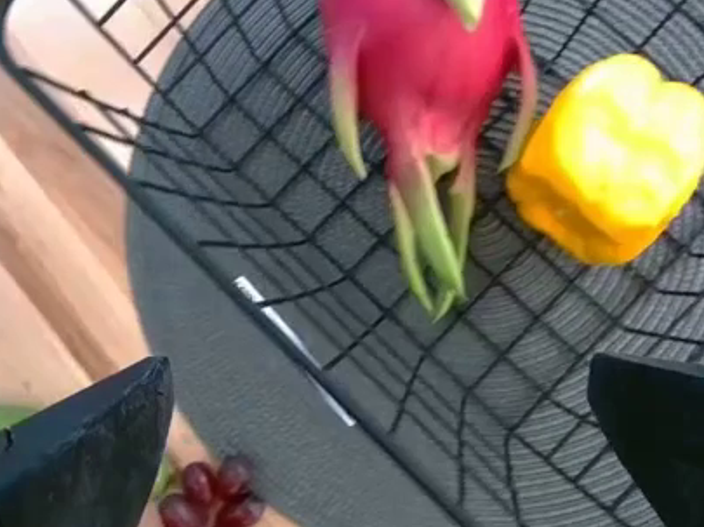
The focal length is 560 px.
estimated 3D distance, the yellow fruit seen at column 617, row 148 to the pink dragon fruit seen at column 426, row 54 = 86mm
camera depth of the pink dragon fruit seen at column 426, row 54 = 228mm
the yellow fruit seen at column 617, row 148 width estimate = 67mm
